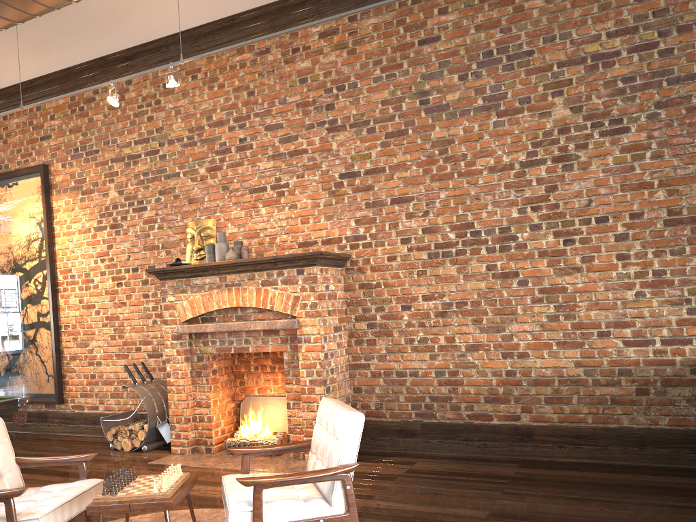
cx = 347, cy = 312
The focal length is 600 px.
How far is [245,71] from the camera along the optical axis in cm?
625

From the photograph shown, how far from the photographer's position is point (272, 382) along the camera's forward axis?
6.21 meters

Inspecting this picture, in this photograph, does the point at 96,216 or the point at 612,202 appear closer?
the point at 612,202

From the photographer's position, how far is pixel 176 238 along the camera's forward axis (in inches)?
265

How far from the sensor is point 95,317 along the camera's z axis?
7.29m

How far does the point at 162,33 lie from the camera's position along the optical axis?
20.9ft

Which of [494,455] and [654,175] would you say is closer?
[654,175]

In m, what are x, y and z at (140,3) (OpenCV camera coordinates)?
(-1.98, -2.94, 5.74)

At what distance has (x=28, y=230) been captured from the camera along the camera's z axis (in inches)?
302

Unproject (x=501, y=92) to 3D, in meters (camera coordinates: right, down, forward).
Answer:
(1.32, -1.88, 5.15)

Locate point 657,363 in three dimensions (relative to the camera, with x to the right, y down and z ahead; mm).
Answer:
(2424, 398, 4719)

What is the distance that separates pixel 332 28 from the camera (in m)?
5.81

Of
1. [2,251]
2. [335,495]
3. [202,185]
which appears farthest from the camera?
[2,251]

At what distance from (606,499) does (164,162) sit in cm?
551

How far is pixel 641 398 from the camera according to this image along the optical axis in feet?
15.7

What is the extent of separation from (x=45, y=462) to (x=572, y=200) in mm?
4320

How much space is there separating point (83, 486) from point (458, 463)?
9.85ft

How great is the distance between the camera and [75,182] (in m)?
7.35

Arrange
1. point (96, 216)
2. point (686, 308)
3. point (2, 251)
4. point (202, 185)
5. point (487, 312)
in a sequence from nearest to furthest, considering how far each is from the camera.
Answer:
1. point (686, 308)
2. point (487, 312)
3. point (202, 185)
4. point (96, 216)
5. point (2, 251)

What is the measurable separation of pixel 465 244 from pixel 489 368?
1115 millimetres

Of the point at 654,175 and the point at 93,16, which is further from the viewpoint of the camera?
the point at 93,16

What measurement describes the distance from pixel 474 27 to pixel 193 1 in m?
2.68

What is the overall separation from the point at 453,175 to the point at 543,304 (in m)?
1.38
